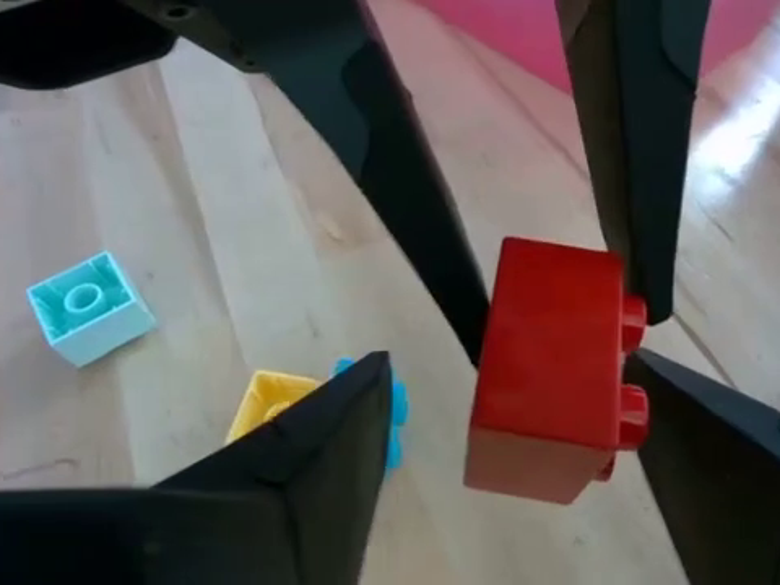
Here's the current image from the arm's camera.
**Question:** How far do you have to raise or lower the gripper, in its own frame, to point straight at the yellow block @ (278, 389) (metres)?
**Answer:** In the gripper's frame, the vertical correction needed to align with the yellow block @ (278, 389) is 0.043 meters down.

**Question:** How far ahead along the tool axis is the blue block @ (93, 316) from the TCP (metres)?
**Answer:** 0.093 meters or so.

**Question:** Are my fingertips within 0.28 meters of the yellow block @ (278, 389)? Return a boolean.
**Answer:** True

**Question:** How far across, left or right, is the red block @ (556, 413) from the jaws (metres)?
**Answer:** Roughly 0.001 meters to the right for the red block @ (556, 413).

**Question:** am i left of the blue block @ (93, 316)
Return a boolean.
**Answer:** False

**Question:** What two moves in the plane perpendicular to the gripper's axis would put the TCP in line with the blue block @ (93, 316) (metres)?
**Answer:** In the end effector's frame, pointing the fingers straight at the blue block @ (93, 316) calls for a shift of 0.157 meters to the left and 0.025 meters down.

